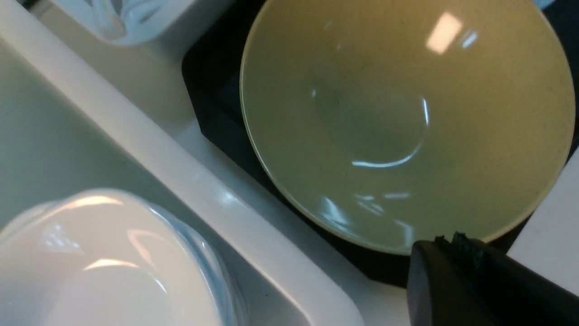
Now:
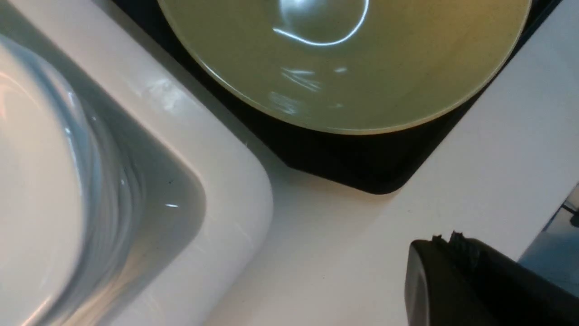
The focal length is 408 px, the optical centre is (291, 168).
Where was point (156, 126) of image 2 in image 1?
[272, 274]
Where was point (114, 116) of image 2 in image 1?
[237, 262]
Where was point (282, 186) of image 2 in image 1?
[366, 296]
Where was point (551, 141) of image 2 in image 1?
out of view
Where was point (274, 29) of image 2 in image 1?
[346, 156]
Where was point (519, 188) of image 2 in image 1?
out of view
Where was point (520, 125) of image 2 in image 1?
out of view
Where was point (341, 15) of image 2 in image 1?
[404, 138]
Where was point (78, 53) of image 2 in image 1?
[216, 223]
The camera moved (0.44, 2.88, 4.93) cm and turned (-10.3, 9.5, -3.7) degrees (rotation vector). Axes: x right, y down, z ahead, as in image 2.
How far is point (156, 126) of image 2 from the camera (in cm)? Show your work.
Match in image 1: (272, 274)
Lens distortion: small
Without the rotation = (272, 274) rotated by (10.3, -9.5, 3.7) degrees = (200, 196)
Shift in y = 196 - 126 = 70 px
Pixels from centre = 196 - 168 = 28 px
Depth = (focal length * move down - pixels from centre * move ahead) / shift = (408 * 2.88 - 28 * 4.93) / 70 = (1175.04 - 138.04) / 70 = 1037 / 70 = 14.8 cm
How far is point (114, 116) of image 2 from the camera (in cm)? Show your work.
Match in image 1: (237, 262)
Lens distortion: small
Without the rotation = (237, 262) rotated by (10.3, -9.5, 3.7) degrees = (164, 183)
Shift in y = 183 - 116 = 67 px
Pixels from centre = 183 - 168 = 15 px
Depth = (focal length * move down - pixels from centre * move ahead) / shift = (408 * 2.88 - 15 * 4.93) / 67 = (1175.04 - 73.95) / 67 = 1101.09 / 67 = 16.4 cm
